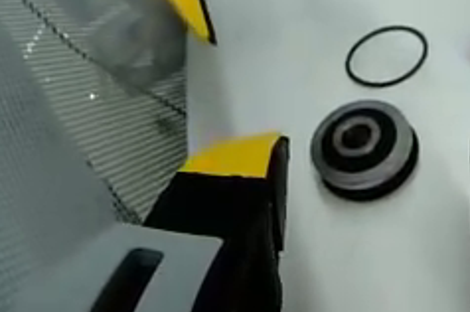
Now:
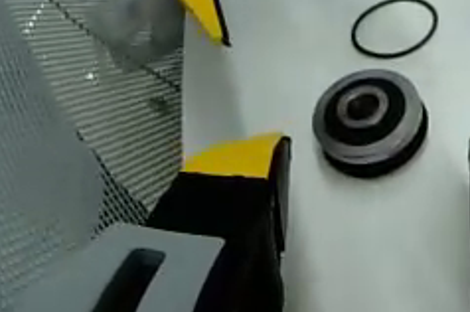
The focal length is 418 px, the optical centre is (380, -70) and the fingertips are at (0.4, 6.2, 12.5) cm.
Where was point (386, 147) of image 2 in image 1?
[379, 173]
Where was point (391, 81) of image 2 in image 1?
[383, 112]
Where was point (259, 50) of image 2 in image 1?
[252, 58]
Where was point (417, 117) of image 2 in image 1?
[408, 145]
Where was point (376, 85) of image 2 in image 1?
[368, 116]
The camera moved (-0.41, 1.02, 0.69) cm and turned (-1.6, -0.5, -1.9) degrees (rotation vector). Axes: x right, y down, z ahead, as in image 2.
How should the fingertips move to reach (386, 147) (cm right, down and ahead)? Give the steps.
Match in image 1: (379, 173)
Lens distortion: too large to triangulate
Estimated depth ≈ 12.9 cm
Right of the camera ≈ 0.2 cm
Down from the camera ≈ 7.4 cm
From the fingertips = (right, down, depth) − fingertips = (0.2, 7.4, 12.9) − (0.4, 6.2, 12.5) = (-0.2, 1.2, 0.4) cm
Would the fingertips close on that exact spot? maybe
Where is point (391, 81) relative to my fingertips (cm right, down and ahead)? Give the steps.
Match in image 1: (383, 112)
Lens distortion: too large to triangulate
Estimated depth ≈ 15.2 cm
Right of the camera ≈ 0.4 cm
Down from the camera ≈ 5.8 cm
From the fingertips = (right, down, depth) − fingertips = (0.4, 5.8, 15.2) − (0.4, 6.2, 12.5) = (0.0, -0.4, 2.7) cm
Would the fingertips close on that exact spot? no
